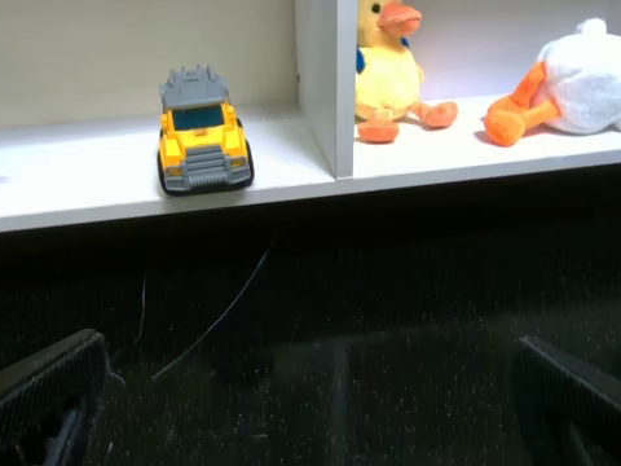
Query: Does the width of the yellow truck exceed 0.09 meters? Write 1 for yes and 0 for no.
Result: 0
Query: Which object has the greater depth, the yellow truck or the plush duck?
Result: The plush duck.
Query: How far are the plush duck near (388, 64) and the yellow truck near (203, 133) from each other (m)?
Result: 0.174 meters.
